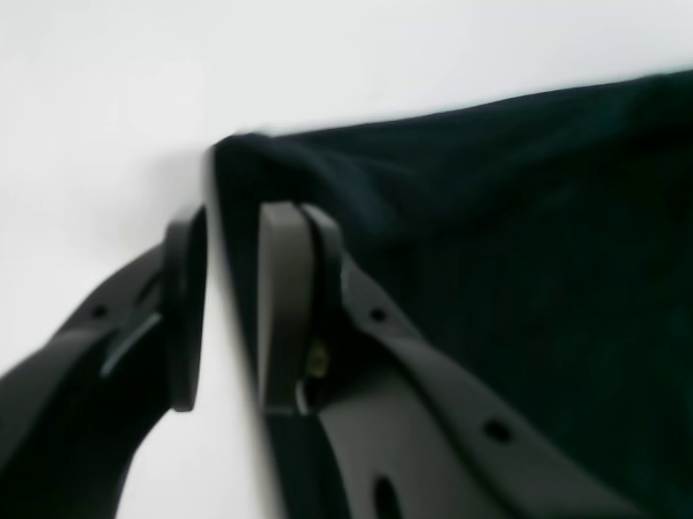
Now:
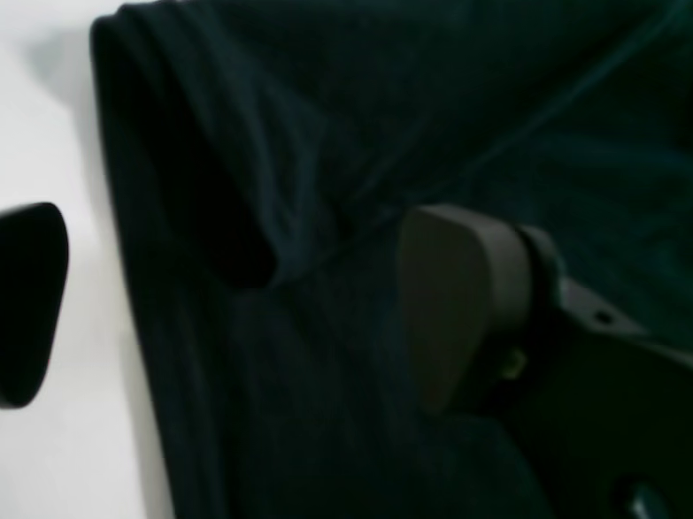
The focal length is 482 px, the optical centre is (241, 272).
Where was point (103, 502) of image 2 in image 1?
[213, 487]
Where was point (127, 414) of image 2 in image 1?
[231, 418]
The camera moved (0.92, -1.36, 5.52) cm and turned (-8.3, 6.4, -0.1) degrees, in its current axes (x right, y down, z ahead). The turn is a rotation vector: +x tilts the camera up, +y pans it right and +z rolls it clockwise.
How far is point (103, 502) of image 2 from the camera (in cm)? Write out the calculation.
Same point in image 1: (213, 487)
Lens distortion: small
With the camera's turn undone = (213, 487) rotated by (8.3, -6.4, 0.1) degrees = (161, 410)
Parallax in y = 410 - 502 = -92 px
Pixels from centre = 410 - 272 = 138 px
Depth = (focal length · move down - pixels from centre · move ahead) / parallax = (482 · (-1.36) - 138 · 5.52) / (-92) = (-655.52 - 761.76) / (-92) = -1417.28 / (-92) = 15.4 cm
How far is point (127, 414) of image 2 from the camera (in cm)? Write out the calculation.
Same point in image 1: (231, 418)
Lens distortion: small
With the camera's turn undone = (231, 418) rotated by (8.3, -6.4, 0.1) degrees = (178, 345)
Parallax in y = 345 - 414 = -69 px
Pixels from centre = 345 - 272 = 73 px
Depth = (focal length · move down - pixels from centre · move ahead) / parallax = (482 · (-1.36) - 73 · 5.52) / (-69) = (-655.52 - 402.96) / (-69) = -1058.48 / (-69) = 15.3 cm
